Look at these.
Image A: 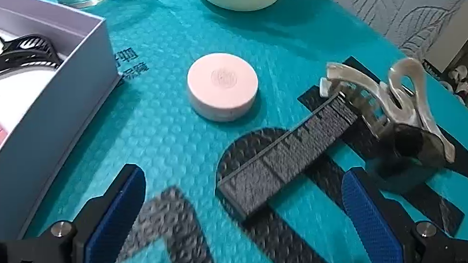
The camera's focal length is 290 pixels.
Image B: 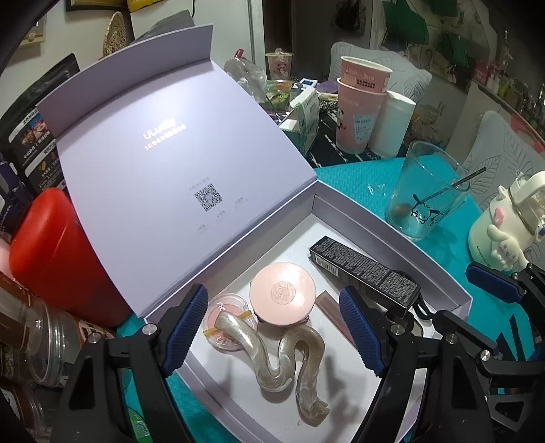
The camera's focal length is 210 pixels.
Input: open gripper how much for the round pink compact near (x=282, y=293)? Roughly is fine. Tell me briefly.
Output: The real width of the round pink compact near (x=282, y=293) is roughly 2 in.
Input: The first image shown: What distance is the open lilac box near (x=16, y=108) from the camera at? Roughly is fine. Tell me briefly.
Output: From the lens, the open lilac box near (x=16, y=108) is about 7 in away.
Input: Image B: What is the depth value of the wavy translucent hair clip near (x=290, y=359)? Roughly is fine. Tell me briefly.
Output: Measured from the camera, the wavy translucent hair clip near (x=290, y=359) is 5 in away.
